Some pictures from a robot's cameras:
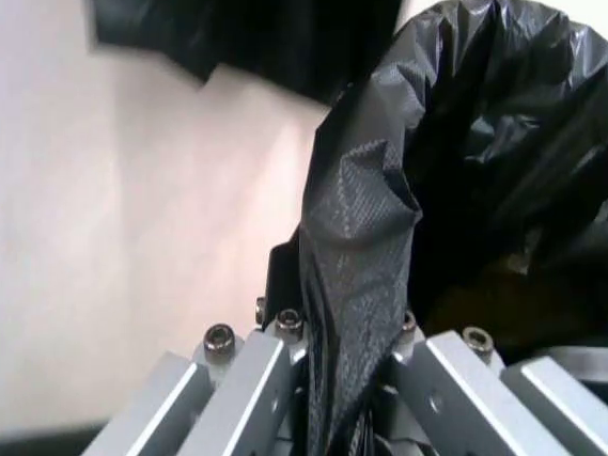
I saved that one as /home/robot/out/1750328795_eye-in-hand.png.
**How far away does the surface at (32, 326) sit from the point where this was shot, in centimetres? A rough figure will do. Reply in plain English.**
Estimated at 36 centimetres.

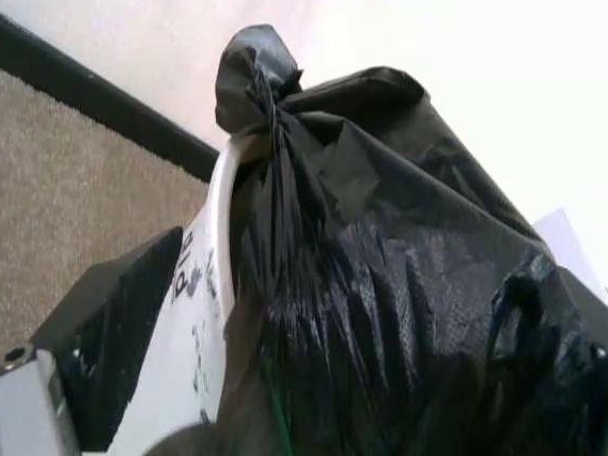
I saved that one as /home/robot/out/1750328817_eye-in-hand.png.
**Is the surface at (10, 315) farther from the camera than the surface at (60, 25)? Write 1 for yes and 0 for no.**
0

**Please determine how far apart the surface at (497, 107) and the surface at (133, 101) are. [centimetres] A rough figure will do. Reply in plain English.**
Estimated: 58 centimetres.

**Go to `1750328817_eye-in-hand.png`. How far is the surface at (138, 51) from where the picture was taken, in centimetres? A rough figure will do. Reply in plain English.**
Somewhere near 42 centimetres.

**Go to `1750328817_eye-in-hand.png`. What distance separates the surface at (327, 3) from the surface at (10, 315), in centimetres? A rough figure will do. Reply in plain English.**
Looks like 42 centimetres.

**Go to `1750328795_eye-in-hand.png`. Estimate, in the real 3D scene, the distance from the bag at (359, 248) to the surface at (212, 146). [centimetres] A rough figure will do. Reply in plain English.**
I'd say 30 centimetres.

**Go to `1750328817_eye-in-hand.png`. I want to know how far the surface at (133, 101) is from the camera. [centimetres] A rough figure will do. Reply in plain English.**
Approximately 47 centimetres.

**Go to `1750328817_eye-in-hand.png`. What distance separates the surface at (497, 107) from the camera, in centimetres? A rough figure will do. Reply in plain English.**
I'd estimate 60 centimetres.

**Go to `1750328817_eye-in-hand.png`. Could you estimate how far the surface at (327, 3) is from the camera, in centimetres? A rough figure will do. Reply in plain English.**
The camera is 42 centimetres from the surface at (327, 3).

